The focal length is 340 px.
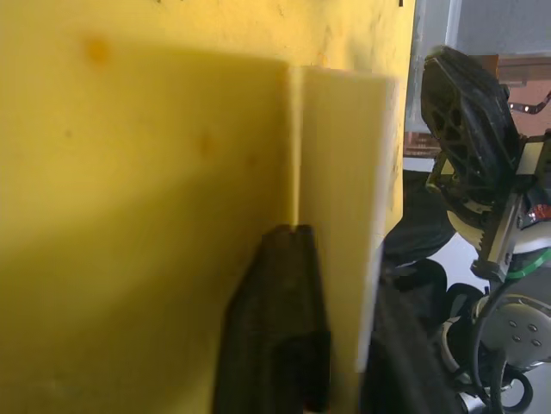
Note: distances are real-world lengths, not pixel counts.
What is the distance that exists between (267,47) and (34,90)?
62 mm

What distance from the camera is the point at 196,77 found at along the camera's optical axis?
0.071 metres

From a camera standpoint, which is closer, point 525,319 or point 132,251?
point 132,251

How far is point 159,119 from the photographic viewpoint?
0.064 meters

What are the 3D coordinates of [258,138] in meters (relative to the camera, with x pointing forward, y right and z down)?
(0.091, -0.005, -0.019)

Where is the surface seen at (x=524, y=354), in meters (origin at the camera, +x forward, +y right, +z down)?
(0.236, 0.174, 0.102)

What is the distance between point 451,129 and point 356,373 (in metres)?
0.126

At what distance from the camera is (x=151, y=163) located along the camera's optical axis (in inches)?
2.50

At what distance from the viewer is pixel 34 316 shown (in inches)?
1.97

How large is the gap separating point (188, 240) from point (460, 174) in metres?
0.147

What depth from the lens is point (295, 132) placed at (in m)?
0.102

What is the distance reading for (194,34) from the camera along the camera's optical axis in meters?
0.069

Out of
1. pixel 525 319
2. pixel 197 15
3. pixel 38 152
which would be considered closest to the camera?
pixel 38 152

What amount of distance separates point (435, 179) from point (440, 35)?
0.276 meters

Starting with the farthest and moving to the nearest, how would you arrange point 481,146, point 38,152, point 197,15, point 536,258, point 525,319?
point 525,319 → point 536,258 → point 481,146 → point 197,15 → point 38,152

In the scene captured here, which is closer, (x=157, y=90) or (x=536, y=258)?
(x=157, y=90)

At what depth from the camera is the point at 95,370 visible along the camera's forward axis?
5.9 centimetres

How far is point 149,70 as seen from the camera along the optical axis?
0.200 feet

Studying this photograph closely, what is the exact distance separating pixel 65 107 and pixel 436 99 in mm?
139

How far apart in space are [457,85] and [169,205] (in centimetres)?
12.1

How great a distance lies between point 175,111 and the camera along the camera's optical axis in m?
0.067

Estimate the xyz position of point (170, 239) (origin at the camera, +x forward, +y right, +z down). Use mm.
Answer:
(69, -21, 6)

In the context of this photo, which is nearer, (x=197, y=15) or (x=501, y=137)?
(x=197, y=15)
